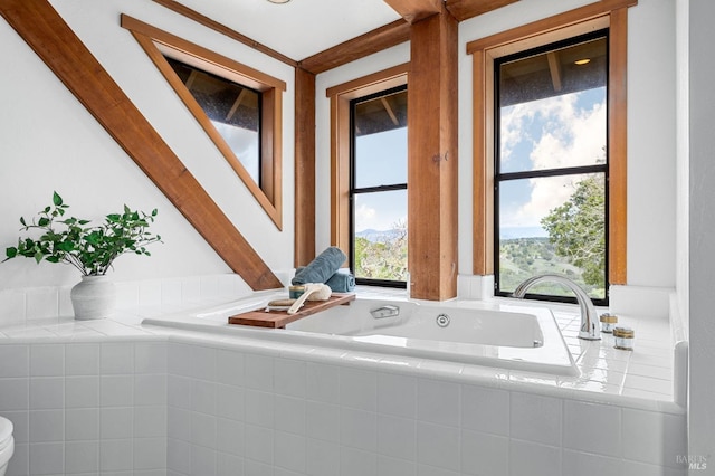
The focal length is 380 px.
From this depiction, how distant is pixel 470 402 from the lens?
40.0 inches

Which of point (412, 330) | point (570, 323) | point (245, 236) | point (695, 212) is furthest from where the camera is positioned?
point (245, 236)

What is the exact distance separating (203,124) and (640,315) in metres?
2.58

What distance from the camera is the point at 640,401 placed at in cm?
88

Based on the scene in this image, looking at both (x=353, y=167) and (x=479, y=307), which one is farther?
(x=353, y=167)

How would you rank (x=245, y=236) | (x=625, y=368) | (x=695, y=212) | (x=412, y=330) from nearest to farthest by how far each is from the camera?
(x=695, y=212)
(x=625, y=368)
(x=412, y=330)
(x=245, y=236)

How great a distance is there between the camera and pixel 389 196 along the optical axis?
2.84 m

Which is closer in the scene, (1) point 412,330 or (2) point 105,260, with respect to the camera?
(2) point 105,260

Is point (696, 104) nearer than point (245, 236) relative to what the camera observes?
Yes

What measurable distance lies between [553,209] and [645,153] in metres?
0.49

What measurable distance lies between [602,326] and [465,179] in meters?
1.14

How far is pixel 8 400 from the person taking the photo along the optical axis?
1.31 m

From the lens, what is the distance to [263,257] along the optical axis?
2.71m

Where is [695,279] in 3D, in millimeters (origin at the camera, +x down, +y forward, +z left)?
(89, 799, -716)

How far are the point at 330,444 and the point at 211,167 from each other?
1.83 m

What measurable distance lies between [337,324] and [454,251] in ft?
2.74

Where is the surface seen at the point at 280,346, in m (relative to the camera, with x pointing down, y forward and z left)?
(0.37, 1.29, 0.26)

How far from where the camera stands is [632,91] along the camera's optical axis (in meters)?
1.85

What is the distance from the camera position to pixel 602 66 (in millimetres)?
2029

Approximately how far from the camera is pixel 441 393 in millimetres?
1049

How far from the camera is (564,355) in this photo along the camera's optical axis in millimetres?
1132

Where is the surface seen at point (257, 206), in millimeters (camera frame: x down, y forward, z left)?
(-225, 2670, 708)

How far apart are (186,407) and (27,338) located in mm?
614
